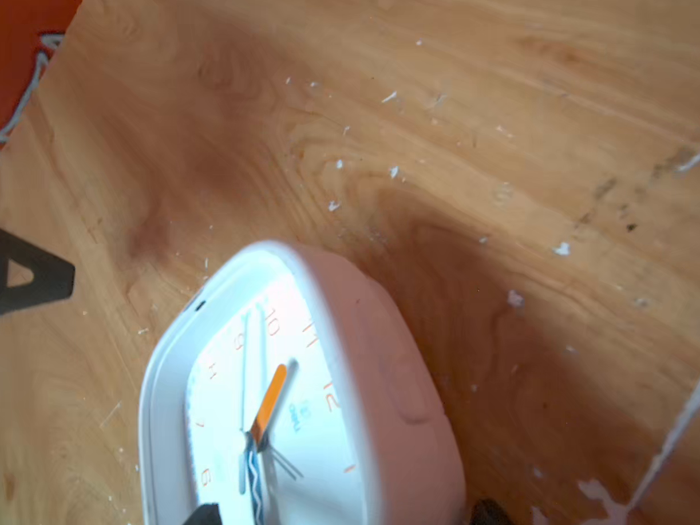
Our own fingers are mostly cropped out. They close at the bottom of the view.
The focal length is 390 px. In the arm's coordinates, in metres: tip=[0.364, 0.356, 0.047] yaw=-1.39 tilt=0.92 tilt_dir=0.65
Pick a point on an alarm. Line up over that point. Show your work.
Alarm: pixel (286, 415)
Where the gripper would land: (398, 508)
Offset right in the image ≈ -0.028 m
Offset up in the image ≈ 0.025 m
Image right, in the arm's axes = (cos(yaw), sin(yaw)) = (cos(-1.39), sin(-1.39)) = (0.180, -0.984)
Image up, in the arm's axes = (-sin(yaw), cos(yaw)) = (0.984, 0.180)
Move = offset right × image right + offset up × image up = -0.028 × (0.180, -0.984) + 0.025 × (0.984, 0.180) = (0.020, 0.032) m
Goal = tip + move = (0.364, 0.356) + (0.020, 0.032) = (0.384, 0.388) m
Length of the move = √(0.020² + 0.032²) = 0.038 m
Already lined up (within 0.02 m)? 0.038 ≥ 0.02, so no
